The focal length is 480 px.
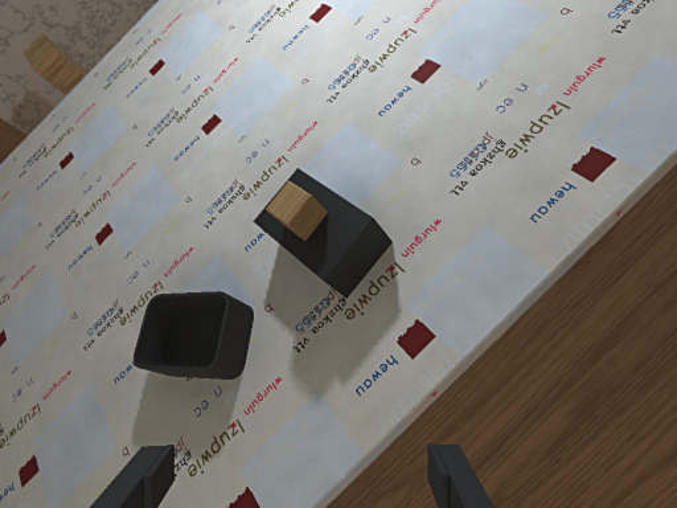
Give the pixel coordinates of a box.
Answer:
(333, 238)

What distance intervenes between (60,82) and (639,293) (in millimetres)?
1759

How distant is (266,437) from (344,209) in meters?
0.253

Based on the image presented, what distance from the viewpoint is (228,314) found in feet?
1.740

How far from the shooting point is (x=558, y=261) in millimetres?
449

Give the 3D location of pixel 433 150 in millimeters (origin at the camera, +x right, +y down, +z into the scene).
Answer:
(110, -121, 559)

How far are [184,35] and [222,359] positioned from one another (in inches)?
26.45

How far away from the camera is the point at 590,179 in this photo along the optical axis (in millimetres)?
466

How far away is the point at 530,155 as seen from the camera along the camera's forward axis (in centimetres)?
50.3

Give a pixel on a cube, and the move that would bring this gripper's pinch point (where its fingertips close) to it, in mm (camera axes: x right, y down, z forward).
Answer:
(296, 211), offset (-30, -107, 330)

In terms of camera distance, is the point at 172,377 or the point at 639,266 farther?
the point at 639,266

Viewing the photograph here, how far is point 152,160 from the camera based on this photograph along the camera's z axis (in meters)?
0.787

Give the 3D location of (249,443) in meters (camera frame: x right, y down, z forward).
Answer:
(-0.095, 0.202, 0.510)

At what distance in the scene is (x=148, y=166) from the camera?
0.786 metres

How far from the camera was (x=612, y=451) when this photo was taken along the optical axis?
104.2cm

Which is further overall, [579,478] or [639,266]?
[639,266]

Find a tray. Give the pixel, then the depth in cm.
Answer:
(195,335), 59.8 cm

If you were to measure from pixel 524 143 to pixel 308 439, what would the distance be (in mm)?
383

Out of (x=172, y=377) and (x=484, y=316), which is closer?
(x=484, y=316)

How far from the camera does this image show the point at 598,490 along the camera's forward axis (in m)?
1.027
